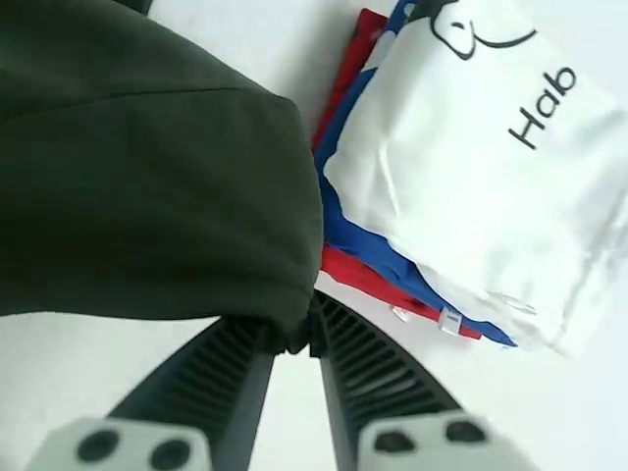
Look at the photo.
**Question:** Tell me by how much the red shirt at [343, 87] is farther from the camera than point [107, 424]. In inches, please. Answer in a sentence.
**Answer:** Along the optical axis, the red shirt at [343, 87] is offset behind point [107, 424] by 6.0 inches.

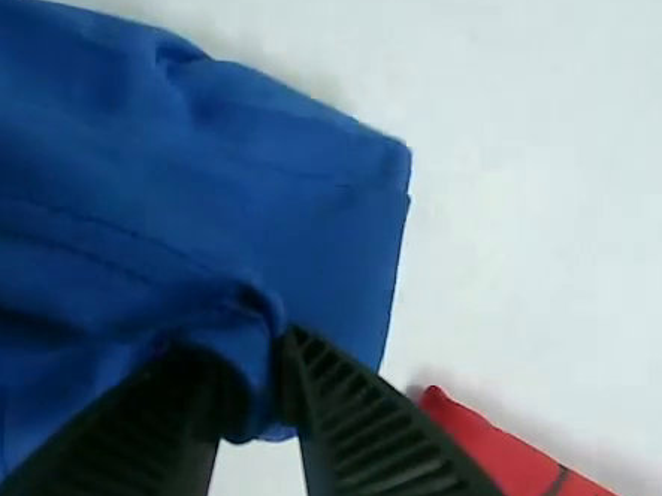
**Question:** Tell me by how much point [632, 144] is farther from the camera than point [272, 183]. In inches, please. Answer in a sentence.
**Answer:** Along the optical axis, point [632, 144] is offset behind point [272, 183] by 2.9 inches.

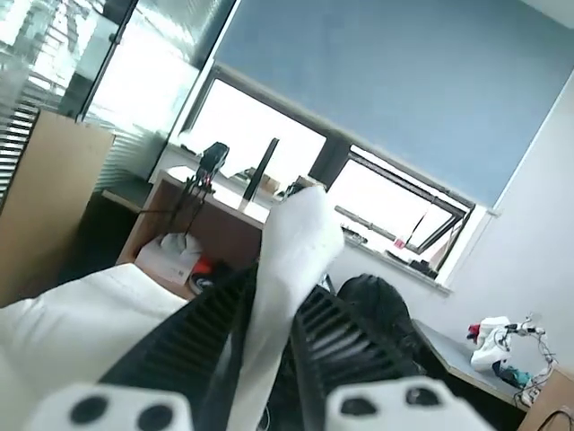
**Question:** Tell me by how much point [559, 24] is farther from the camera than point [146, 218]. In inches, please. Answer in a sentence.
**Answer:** Along the optical axis, point [559, 24] is offset behind point [146, 218] by 21.3 inches.

